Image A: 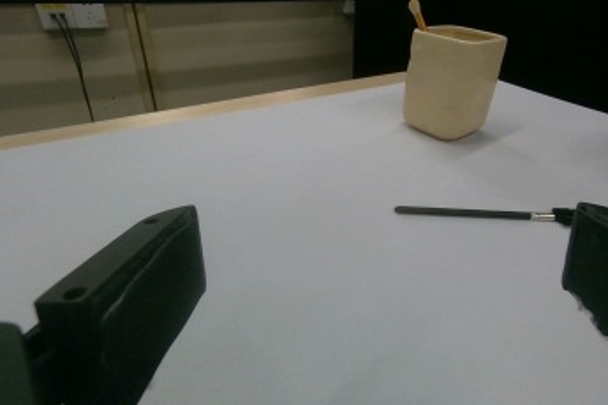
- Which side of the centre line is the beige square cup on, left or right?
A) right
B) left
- A)
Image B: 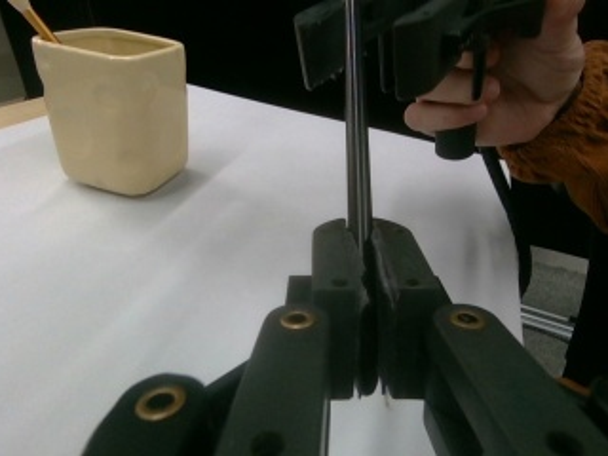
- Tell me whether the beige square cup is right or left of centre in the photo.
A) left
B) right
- A)
